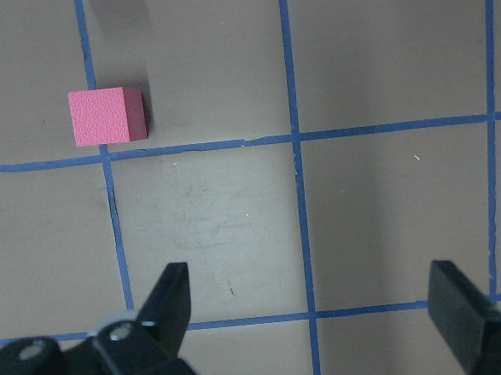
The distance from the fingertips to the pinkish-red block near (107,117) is 35.1 cm.
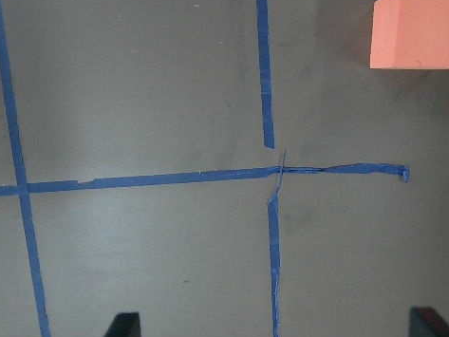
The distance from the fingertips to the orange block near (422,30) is 28.1 cm.
